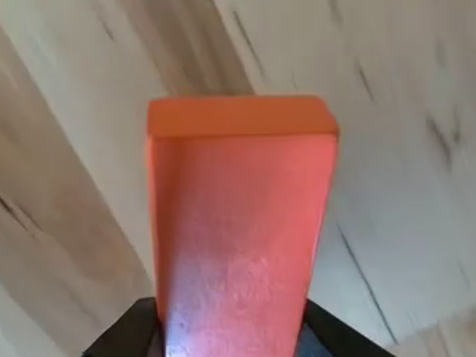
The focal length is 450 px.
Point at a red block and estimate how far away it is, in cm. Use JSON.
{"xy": [240, 149], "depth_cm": 7.1}
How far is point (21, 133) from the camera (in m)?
0.108
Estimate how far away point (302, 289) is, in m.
0.088
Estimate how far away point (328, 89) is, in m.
0.108
